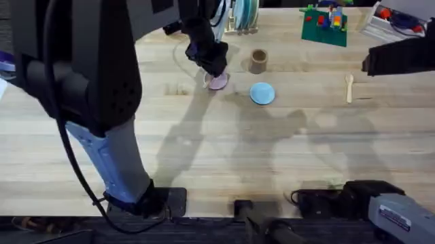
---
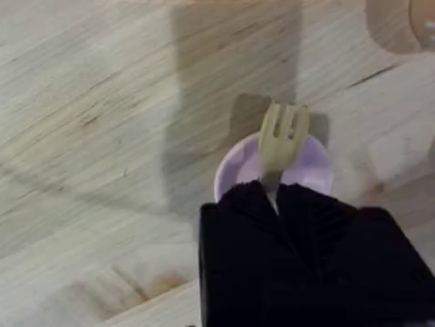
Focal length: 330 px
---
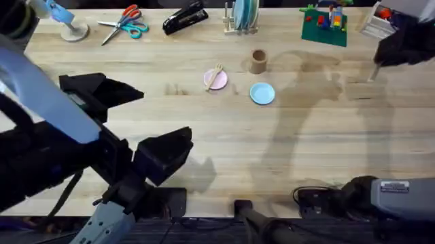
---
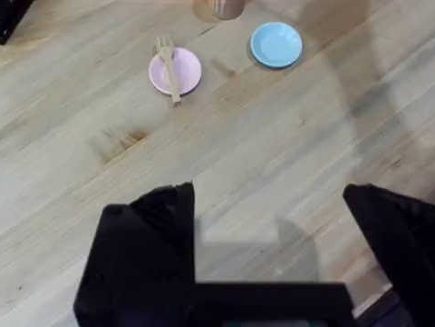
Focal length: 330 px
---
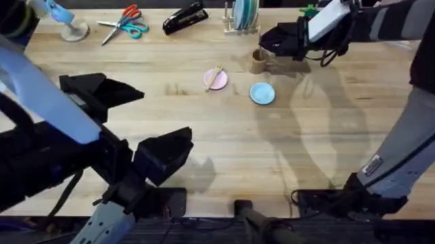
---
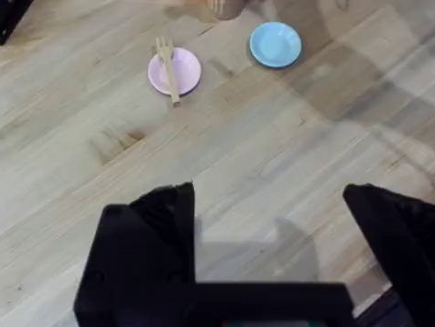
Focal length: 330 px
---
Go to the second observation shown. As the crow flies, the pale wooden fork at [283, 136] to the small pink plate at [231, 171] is 3.9 centimetres.
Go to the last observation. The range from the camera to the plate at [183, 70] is 50.0 centimetres.
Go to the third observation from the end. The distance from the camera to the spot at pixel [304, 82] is 51.3 centimetres.
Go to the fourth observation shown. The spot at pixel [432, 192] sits 47.7 centimetres from the camera.
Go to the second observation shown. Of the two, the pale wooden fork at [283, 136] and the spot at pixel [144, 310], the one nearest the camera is the pale wooden fork at [283, 136].
